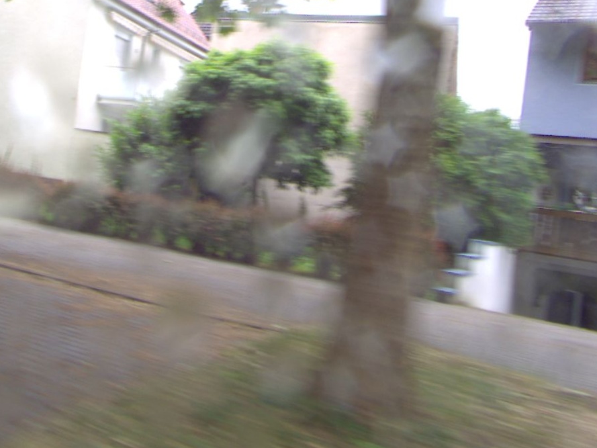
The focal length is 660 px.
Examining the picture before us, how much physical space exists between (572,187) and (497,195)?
4333 millimetres

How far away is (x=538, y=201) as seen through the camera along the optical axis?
17.1 m

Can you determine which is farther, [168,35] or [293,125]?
[168,35]

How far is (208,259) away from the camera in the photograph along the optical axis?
38.1 feet

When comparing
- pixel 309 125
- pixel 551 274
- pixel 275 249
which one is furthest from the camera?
pixel 551 274

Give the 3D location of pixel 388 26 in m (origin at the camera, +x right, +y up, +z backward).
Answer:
(0.52, 1.10, -3.87)

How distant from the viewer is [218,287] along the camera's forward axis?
28.5 ft

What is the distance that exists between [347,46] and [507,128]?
17.5 ft

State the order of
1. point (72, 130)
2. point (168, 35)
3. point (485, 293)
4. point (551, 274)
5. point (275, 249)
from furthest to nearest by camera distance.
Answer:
point (168, 35), point (72, 130), point (551, 274), point (485, 293), point (275, 249)

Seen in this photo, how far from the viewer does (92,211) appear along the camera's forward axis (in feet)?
42.1

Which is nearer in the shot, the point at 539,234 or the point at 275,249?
the point at 275,249

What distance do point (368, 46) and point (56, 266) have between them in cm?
1213

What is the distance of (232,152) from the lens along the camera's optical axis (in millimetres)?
14442

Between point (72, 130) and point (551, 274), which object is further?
point (72, 130)

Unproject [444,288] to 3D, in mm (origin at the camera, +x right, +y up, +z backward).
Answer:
(2258, -952, -10927)

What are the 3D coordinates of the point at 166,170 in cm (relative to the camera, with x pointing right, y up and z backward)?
(-341, 131, -1667)

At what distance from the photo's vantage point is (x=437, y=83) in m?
3.96

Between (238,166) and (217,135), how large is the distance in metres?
0.80

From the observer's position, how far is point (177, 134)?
1436 centimetres

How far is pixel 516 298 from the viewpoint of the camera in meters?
17.8

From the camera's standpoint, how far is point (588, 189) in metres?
17.3

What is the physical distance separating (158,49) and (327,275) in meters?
17.0

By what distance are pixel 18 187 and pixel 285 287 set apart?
290 inches
